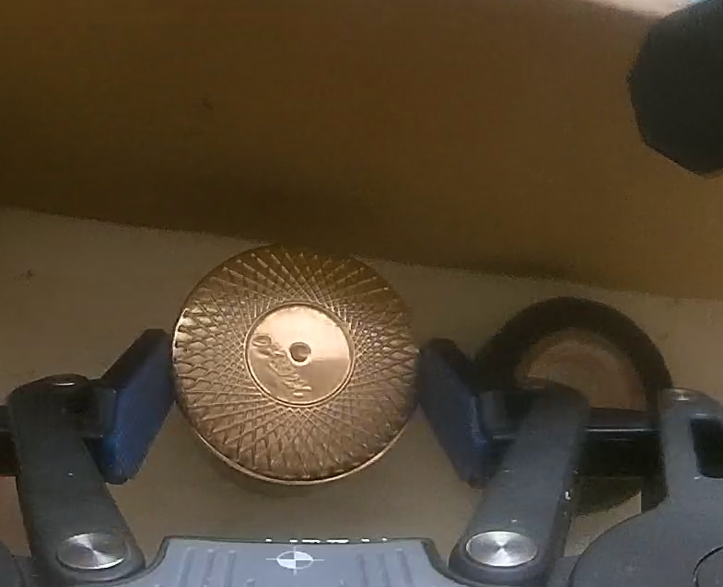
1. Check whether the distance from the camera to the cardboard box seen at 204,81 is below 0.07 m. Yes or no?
No.
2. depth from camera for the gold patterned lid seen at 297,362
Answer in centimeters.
14.3 cm.
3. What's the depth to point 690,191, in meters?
0.159 m.
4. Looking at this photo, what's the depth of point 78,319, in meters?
0.185 m.
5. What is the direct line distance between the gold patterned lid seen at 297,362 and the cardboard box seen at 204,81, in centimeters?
6.1 cm.
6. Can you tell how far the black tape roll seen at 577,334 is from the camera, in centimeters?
19.7 cm.
